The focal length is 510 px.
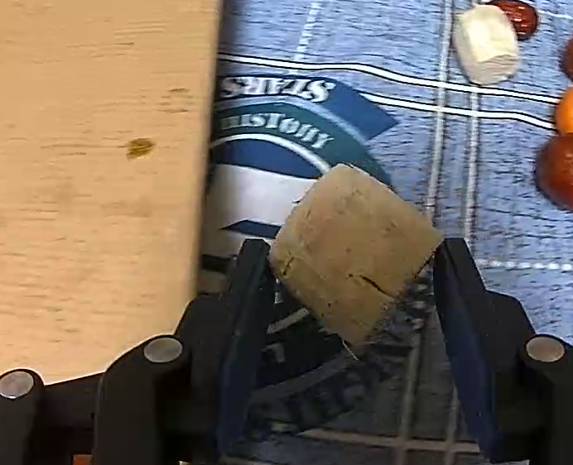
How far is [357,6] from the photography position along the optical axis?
9.53 inches

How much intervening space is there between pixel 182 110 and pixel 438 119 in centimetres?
11.0

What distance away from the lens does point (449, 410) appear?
0.156m

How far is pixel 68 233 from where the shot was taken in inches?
7.21

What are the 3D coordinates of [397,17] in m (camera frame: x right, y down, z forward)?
(0.055, -0.108, 0.237)

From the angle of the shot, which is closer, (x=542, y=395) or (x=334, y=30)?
(x=542, y=395)

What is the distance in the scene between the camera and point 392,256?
0.105 m

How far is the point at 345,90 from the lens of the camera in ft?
0.705

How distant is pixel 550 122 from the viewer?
20.3 cm

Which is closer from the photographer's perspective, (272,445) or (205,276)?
(272,445)

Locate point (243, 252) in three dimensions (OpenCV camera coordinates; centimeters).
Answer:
(-1.0, 0.5, 11.5)

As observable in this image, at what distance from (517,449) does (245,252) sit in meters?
0.070

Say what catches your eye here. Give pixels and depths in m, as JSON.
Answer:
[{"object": "flat brown cardboard box", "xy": [47, 109], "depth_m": 0.211}]

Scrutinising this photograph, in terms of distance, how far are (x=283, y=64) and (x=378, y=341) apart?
0.433ft

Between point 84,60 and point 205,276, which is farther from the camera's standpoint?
point 84,60

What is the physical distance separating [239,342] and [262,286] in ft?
0.067

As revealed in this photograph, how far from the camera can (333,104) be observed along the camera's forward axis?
21.3 cm

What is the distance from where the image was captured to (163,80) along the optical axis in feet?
0.717
